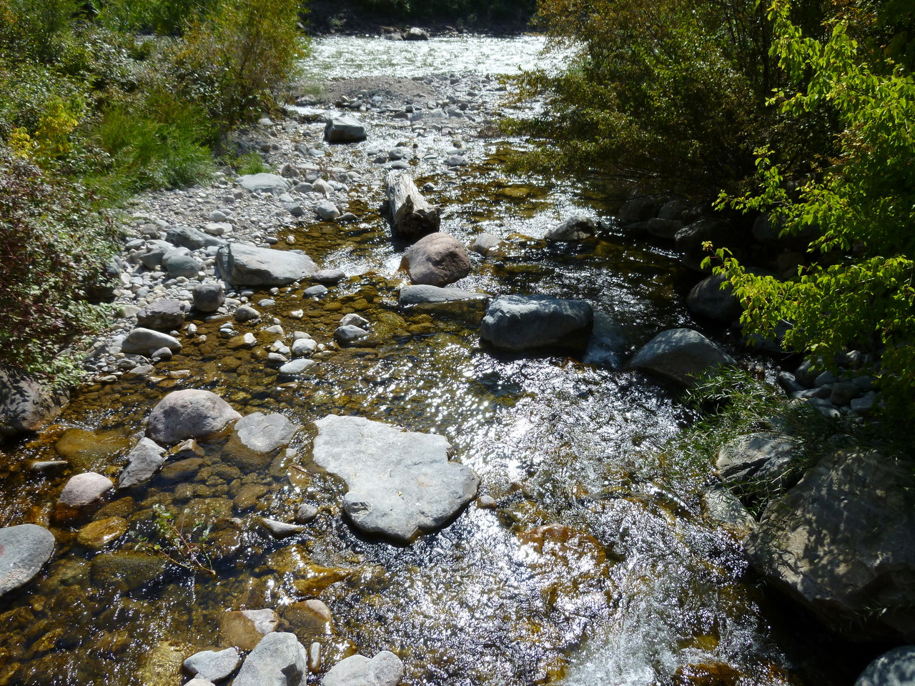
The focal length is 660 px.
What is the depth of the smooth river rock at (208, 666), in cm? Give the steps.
Endpoints: (183, 667), (240, 660)
Real size ~ 30.4 cm
Size in the image = sqrt((240 - 183)**2 + (667 - 660)**2) = 57 px
Depth = focal length * real size / size in the image = 660 * 30.4 / 57 = 352.0 cm
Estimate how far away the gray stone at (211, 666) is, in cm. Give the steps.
Endpoints: (183, 668), (240, 660)
Real size ~ 30.4 cm
Size in the image = sqrt((240 - 183)**2 + (668 - 660)**2) = 58 px
Depth = focal length * real size / size in the image = 660 * 30.4 / 58 = 345.9 cm
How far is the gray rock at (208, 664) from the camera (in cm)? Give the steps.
Endpoints: (183, 667), (240, 659)
Real size ~ 30.4 cm
Size in the image = sqrt((240 - 183)**2 + (667 - 659)**2) = 58 px
Depth = focal length * real size / size in the image = 660 * 30.4 / 58 = 345.9 cm
